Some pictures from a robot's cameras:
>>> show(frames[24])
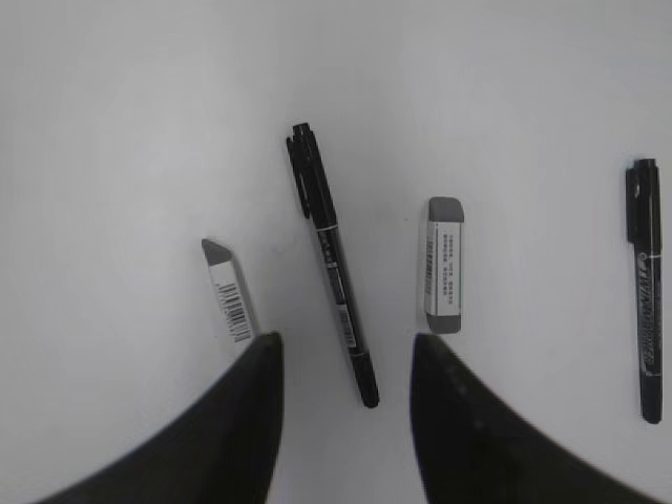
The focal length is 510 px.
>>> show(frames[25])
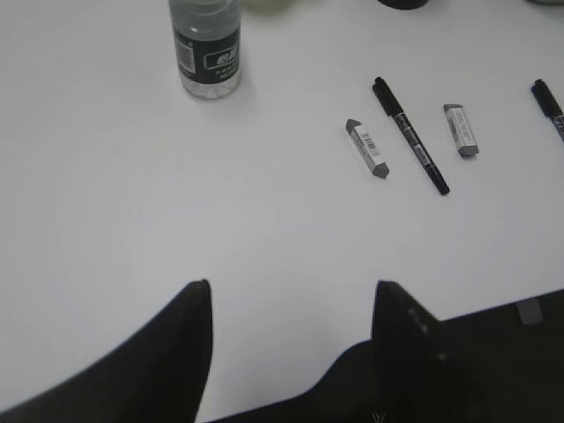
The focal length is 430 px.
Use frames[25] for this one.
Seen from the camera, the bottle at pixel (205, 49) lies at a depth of 365 mm.
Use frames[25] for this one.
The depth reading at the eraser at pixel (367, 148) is 399 mm.
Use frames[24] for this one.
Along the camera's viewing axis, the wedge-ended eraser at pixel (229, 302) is 228 mm out.
